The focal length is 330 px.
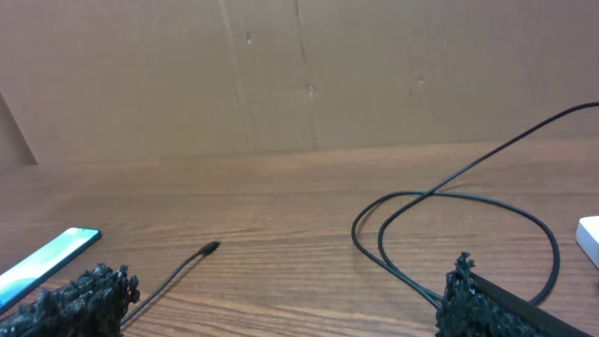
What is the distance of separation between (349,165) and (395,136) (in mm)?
109

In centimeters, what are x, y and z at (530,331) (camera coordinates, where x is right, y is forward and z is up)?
(4.5, 6.5, -3.2)

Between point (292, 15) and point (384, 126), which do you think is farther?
point (384, 126)

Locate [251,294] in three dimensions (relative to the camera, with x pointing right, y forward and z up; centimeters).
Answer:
(-5.0, 34.6, -13.2)

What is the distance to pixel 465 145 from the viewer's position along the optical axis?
57.4 centimetres

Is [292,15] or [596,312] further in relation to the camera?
[292,15]

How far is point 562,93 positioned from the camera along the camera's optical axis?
51.6cm

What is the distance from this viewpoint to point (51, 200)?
2.163ft

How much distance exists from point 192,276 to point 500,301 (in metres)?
0.369

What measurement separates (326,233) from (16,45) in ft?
2.793

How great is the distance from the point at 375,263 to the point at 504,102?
1.228ft

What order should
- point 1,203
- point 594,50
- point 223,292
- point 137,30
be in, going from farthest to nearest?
point 1,203 > point 137,30 > point 594,50 > point 223,292

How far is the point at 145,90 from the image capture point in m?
0.702

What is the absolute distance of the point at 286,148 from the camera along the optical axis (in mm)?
679

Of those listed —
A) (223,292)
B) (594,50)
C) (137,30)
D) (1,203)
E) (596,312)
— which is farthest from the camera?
(1,203)

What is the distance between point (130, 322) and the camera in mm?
337

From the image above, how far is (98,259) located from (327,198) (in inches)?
13.18

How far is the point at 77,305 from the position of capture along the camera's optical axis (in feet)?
0.234

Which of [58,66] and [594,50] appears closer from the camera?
[594,50]

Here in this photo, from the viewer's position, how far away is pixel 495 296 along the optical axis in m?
0.076

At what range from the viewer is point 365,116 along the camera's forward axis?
0.610 m

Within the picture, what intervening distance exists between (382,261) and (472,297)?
28.8cm

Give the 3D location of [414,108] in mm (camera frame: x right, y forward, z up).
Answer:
(201, 582, 105)
